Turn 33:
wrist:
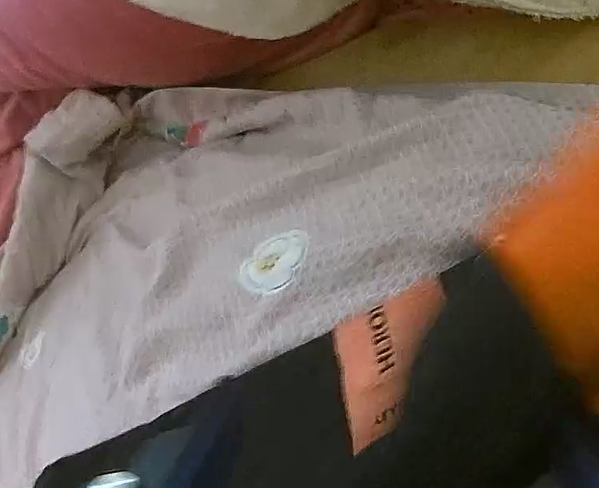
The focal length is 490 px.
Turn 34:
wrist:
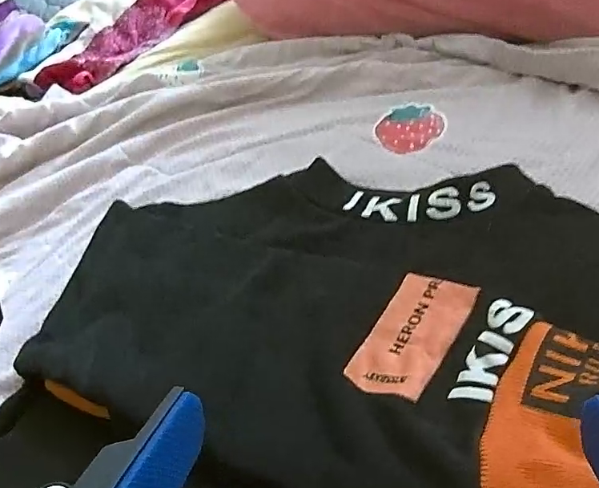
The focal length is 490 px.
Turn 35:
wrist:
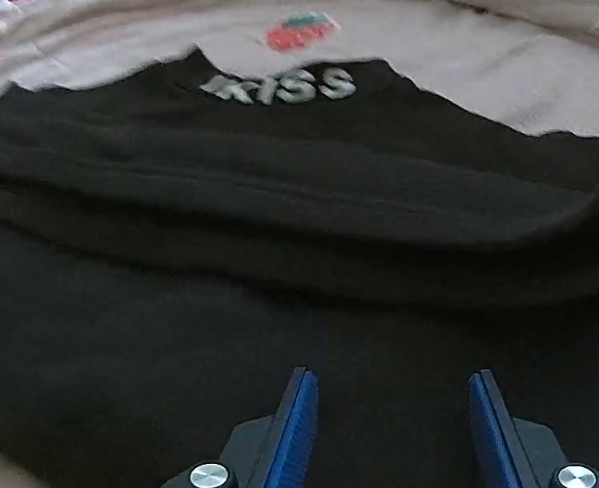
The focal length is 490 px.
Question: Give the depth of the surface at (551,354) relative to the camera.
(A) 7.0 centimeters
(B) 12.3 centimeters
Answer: B

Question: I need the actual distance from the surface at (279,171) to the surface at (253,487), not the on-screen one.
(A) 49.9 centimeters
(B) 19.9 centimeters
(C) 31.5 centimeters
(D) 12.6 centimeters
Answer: D

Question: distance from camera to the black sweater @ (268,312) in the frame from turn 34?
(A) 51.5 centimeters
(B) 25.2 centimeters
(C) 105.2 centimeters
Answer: B

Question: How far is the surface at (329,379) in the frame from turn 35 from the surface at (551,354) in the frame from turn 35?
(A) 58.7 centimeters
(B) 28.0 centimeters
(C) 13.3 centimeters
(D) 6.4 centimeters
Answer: D

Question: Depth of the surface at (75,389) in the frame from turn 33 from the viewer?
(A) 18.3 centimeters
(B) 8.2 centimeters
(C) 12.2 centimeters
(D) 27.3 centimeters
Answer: D

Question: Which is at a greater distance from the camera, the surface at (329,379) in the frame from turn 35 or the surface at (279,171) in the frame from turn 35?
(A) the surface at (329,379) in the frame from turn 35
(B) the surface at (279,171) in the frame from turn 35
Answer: B

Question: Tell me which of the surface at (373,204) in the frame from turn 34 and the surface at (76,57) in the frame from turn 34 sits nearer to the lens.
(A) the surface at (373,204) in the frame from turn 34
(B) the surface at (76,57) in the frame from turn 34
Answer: A

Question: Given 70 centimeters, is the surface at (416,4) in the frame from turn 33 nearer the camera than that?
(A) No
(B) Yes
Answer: B

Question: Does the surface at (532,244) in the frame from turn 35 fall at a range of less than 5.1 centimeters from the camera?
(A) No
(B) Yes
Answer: A

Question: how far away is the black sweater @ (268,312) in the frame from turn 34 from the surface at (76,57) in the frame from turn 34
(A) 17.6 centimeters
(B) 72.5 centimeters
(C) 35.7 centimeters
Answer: B

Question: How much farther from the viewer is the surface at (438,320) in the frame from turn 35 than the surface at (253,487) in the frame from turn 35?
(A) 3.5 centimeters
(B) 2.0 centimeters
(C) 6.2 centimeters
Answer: C

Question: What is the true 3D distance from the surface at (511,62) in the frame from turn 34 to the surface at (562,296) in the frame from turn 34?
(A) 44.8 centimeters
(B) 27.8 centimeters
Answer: B

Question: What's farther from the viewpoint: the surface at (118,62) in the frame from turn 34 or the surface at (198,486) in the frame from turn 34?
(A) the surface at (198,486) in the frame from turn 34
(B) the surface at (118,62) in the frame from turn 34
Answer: B

